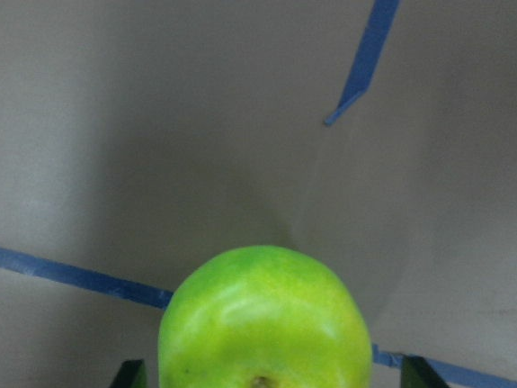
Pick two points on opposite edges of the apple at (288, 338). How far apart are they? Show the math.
True size ≈ 7.9 cm
Endpoints: (158, 338), (369, 338)
Apparent size = 369 − 158 = 211 px
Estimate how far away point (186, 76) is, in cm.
17.6
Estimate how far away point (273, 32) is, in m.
0.17
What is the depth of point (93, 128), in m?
0.18
